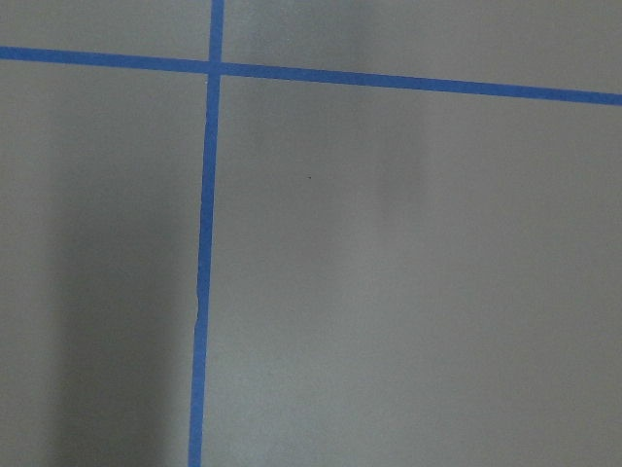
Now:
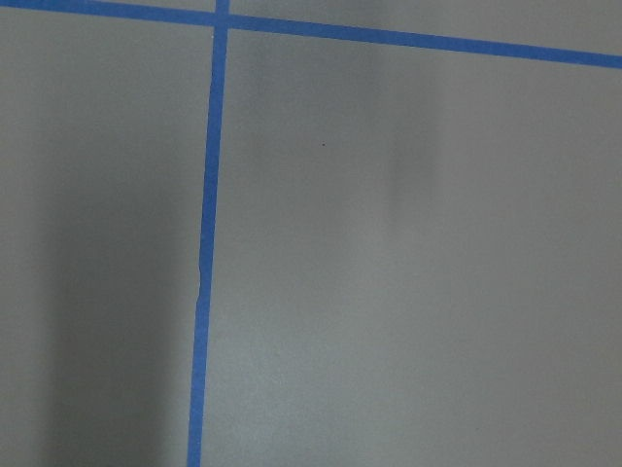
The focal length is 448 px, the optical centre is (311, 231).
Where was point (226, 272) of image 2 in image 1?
[222, 297]
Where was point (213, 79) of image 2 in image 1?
[207, 120]
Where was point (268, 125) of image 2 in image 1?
[259, 160]
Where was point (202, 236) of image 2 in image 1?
[199, 264]
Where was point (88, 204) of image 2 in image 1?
[94, 237]
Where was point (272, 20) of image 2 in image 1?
[260, 67]
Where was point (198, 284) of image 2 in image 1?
[196, 309]
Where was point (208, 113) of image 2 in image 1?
[203, 151]
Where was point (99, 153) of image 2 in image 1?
[104, 189]
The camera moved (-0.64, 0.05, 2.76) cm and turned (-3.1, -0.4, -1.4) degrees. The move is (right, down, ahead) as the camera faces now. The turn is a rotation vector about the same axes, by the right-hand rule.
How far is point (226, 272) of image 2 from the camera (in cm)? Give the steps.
Same point in image 1: (222, 297)
Lens distortion: small
Corrected for the turn = (222, 297) rotated by (3.1, 0.4, 1.4) degrees = (225, 270)
Shift in y = 270 - 272 = -2 px, too small to triangulate
Depth by eye: about 33.6 cm
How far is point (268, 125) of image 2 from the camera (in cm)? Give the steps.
Same point in image 1: (259, 160)
Lens distortion: small
Corrected for the turn = (259, 160) rotated by (3.1, 0.4, 1.4) degrees = (264, 134)
Shift in y = 134 - 125 = 9 px, too small to triangulate
Depth by eye: about 33.4 cm
